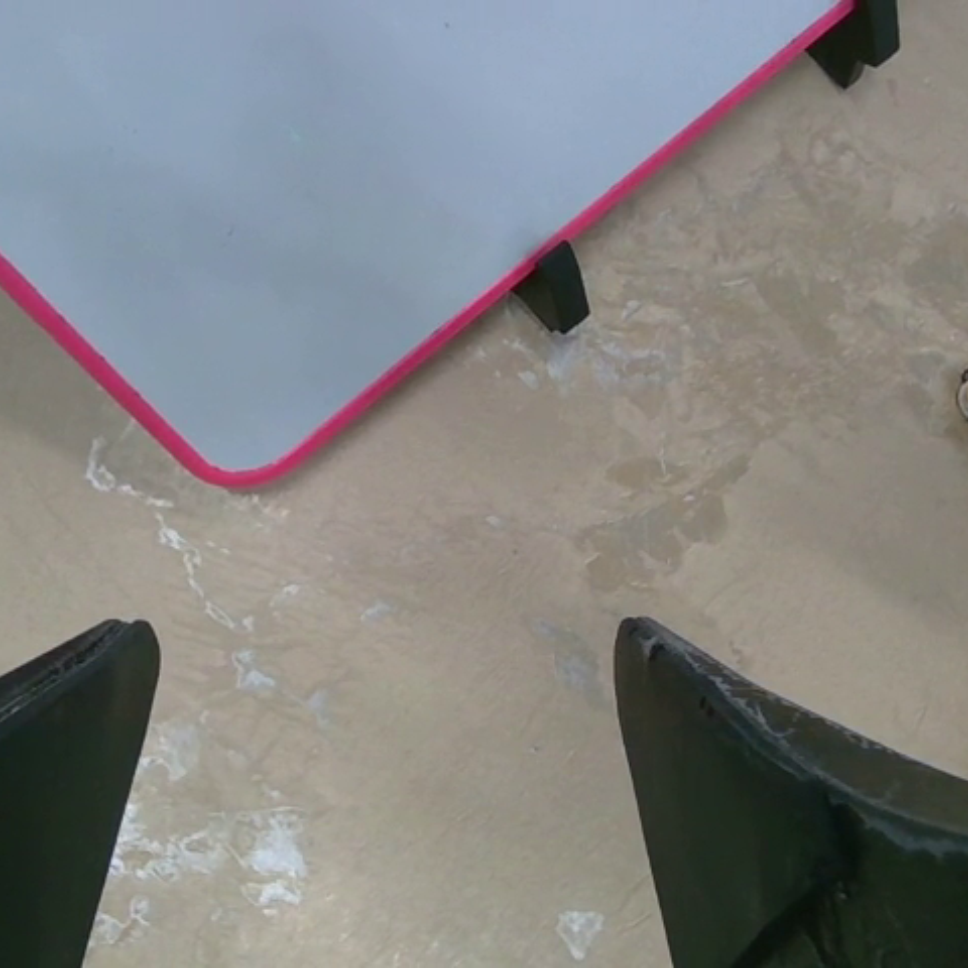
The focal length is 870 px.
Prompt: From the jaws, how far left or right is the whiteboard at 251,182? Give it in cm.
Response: Left: 3.8 cm.

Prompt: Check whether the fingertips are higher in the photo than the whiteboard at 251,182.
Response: No.

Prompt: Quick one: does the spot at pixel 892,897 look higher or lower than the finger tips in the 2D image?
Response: Lower.

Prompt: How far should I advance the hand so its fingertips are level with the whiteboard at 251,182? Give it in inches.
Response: 5.1 in.

